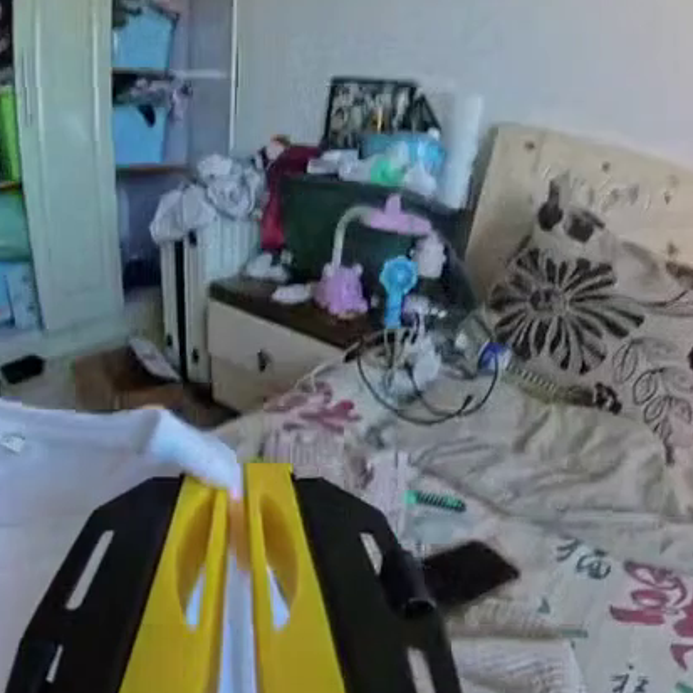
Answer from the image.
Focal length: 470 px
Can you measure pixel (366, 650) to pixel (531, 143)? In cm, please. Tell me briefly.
Close to 127.3 centimetres.

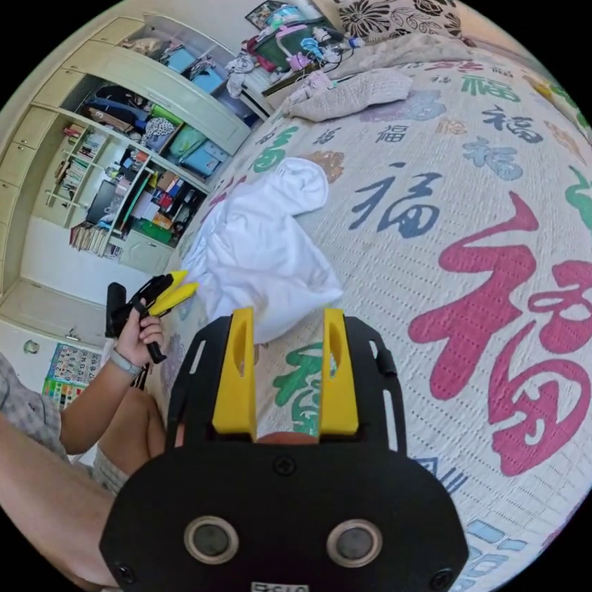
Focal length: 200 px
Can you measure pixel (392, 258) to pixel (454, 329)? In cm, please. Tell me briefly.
Close to 7.4 centimetres.

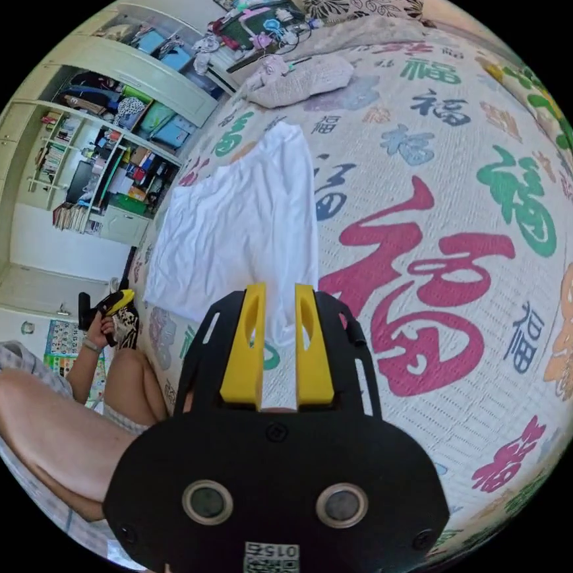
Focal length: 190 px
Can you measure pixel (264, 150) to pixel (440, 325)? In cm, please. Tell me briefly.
Close to 36.7 centimetres.

